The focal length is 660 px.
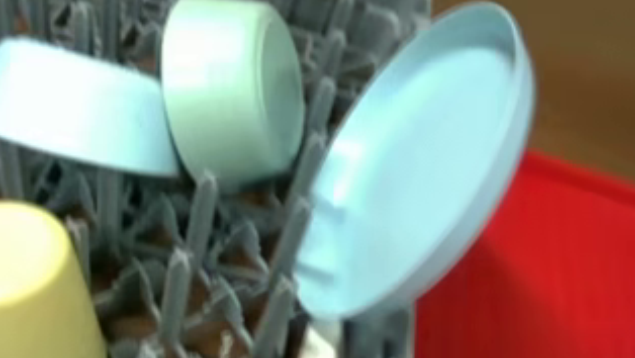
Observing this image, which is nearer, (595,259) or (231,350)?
(231,350)

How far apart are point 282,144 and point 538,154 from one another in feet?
0.877

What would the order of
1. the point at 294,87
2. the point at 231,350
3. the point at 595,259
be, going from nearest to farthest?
the point at 231,350 < the point at 294,87 < the point at 595,259

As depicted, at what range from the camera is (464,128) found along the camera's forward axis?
0.352m

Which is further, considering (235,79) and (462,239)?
(235,79)

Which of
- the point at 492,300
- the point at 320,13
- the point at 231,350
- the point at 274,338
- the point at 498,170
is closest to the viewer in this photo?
the point at 498,170

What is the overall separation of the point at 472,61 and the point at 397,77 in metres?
0.060

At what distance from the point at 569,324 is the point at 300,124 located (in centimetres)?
23.9

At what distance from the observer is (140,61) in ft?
1.665

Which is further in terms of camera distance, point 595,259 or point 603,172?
point 603,172

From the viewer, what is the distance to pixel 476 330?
43.5 centimetres

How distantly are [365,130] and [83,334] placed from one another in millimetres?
221

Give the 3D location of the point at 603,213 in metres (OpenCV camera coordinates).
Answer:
(0.241, 0.029, 0.545)

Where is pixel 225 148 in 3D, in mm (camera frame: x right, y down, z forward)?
(-50, -16, 361)

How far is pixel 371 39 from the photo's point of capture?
56.9 cm

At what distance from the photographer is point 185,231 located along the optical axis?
41.7 cm

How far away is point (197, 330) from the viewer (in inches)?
14.95

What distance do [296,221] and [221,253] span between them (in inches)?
3.16

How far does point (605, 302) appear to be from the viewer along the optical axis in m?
0.481

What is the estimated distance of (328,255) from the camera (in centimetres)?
39.9

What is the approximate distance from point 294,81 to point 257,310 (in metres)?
0.143

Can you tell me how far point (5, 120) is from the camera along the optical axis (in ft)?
1.042

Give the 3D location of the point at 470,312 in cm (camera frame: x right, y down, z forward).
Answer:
(10.5, 9.2, 44.3)
